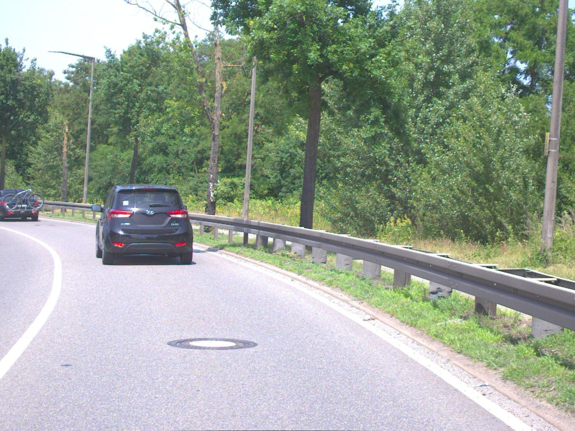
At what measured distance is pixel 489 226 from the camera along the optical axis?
33622 millimetres

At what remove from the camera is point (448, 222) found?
113 ft

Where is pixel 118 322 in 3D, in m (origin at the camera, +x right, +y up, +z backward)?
(-1.88, -1.18, -13.63)

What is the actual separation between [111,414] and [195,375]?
175 centimetres

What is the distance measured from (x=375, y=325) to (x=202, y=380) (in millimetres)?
4307

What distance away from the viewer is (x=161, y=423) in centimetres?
795

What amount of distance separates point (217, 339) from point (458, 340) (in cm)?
245

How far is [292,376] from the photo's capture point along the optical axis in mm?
9915

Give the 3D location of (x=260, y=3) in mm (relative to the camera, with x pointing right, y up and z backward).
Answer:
(-590, 4528, -26452)

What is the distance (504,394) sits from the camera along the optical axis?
355 inches

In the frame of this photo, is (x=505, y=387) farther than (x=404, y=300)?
No

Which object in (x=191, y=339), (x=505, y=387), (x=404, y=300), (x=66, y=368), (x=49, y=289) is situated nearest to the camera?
(x=505, y=387)

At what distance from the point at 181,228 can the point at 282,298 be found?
270 inches

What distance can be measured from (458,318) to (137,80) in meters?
37.0

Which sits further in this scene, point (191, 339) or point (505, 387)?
point (191, 339)

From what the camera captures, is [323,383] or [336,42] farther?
[336,42]

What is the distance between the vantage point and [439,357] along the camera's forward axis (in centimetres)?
1094

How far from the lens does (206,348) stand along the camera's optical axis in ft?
37.9

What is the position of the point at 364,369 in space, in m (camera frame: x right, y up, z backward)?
(0.64, -1.27, -10.21)

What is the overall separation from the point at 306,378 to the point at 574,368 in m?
2.07

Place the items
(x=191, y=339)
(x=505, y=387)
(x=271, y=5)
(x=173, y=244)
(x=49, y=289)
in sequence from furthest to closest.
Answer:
1. (x=271, y=5)
2. (x=173, y=244)
3. (x=49, y=289)
4. (x=191, y=339)
5. (x=505, y=387)

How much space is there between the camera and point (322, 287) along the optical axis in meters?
18.3

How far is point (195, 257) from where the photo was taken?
2332 centimetres
